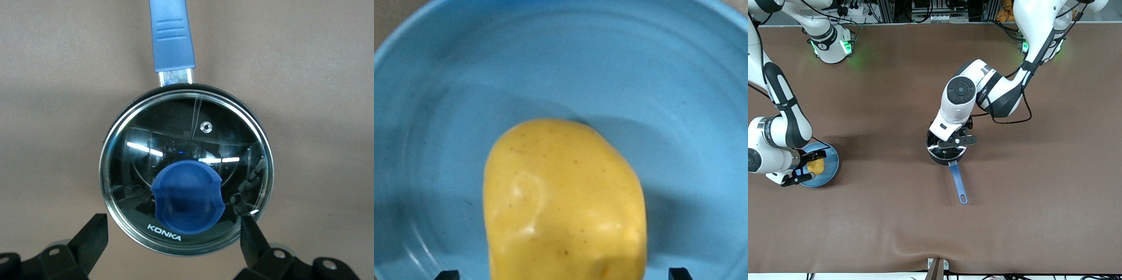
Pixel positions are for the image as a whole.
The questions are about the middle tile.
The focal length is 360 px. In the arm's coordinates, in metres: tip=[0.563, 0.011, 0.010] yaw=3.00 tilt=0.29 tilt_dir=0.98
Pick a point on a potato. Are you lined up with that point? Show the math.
Potato: pixel (565, 229)
Going straight down, the gripper lands at: (565, 276)
Offset right in the picture ≈ 0.007 m
Offset up in the picture ≈ 0.048 m
Picture right, in the arm's axes = (cos(yaw), sin(yaw)) = (cos(3.00), sin(3.00)) = (-0.990, 0.141)
Picture up, in the arm's axes = (-sin(yaw), cos(yaw)) = (-0.141, -0.990)
Move = offset right × picture right + offset up × picture up = 0.007 × (-0.990, 0.141) + 0.048 × (-0.141, -0.990) = (-0.014, -0.047) m
New position = tip + move = (0.563, 0.011) + (-0.014, -0.047) = (0.549, -0.036) m
Distance to move = √((-0.014)² + (-0.047)²) = 0.049 m
Lined up (within 0.02 m)? 0.049 ≥ 0.02, so no
